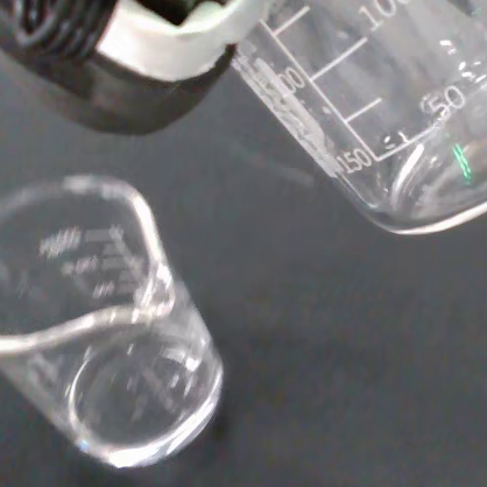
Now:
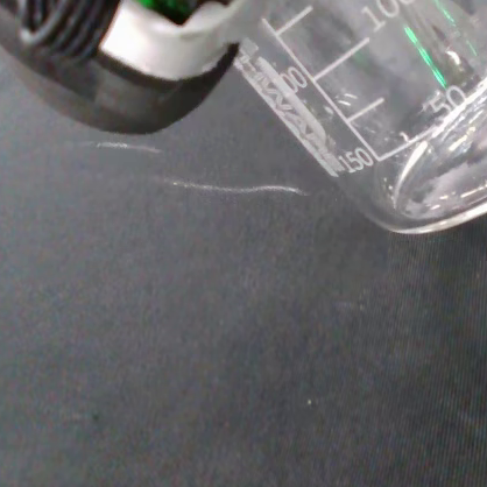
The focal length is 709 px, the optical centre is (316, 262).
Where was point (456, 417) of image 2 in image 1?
[377, 318]
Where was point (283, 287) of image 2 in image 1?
[303, 232]
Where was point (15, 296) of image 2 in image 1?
[124, 178]
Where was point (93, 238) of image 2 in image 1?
[181, 158]
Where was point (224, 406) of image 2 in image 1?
[265, 283]
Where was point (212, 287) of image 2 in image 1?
[261, 218]
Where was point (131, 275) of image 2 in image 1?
[208, 193]
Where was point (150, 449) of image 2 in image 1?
[222, 293]
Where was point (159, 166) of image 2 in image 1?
[228, 123]
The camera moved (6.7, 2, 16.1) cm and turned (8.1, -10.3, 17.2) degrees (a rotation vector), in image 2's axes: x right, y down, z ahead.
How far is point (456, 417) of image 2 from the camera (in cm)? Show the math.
Same point in image 1: (377, 318)
Lens distortion: small
Without the rotation = (377, 318) rotated by (-8.1, 10.3, -17.2) degrees = (540, 382)
Shift in x = 540 - 456 = 84 px
Pixels from centre = 540 - 316 = 224 px
Depth = (focal length · move right - pixels from centre · move ahead) / shift = (709 · 6.7 - 224 · 16.1) / 84 = (4750.3 - 3606.4) / 84 = 1143.9 / 84 = 13.6 cm
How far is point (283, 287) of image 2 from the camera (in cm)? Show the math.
Same point in image 1: (303, 232)
Lens distortion: small
Without the rotation = (303, 232) rotated by (-8.1, 10.3, -17.2) degrees = (437, 317)
Shift in x = 437 - 283 = 154 px
Pixels from centre = 437 - 316 = 121 px
Depth = (focal length · move right - pixels from centre · move ahead) / shift = (709 · 6.7 - 121 · 16.1) / 154 = (4750.3 - 1948.1) / 154 = 2802.2 / 154 = 18.2 cm
